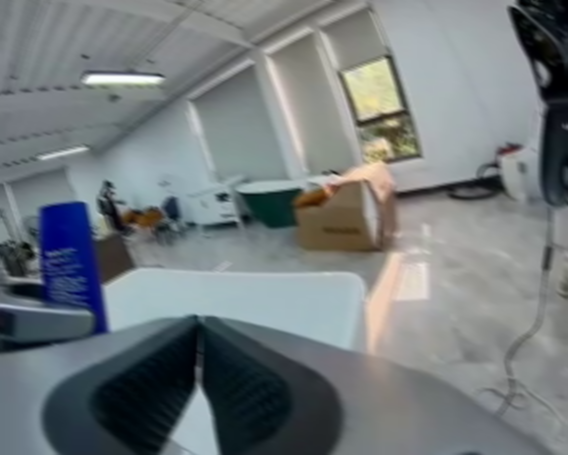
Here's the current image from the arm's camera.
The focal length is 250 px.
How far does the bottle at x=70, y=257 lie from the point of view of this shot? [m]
0.16 m
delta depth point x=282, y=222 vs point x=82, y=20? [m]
2.19 m
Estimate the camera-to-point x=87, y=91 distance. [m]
2.45 m
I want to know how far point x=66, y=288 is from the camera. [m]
0.16 m
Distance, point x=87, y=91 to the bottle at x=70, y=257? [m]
3.97 m
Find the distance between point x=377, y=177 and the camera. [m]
2.14 m
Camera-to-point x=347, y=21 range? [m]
2.82 m
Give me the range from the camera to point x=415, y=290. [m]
1.62 m
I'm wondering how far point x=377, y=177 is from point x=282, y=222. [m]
1.61 m
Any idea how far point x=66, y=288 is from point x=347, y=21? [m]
4.04 m
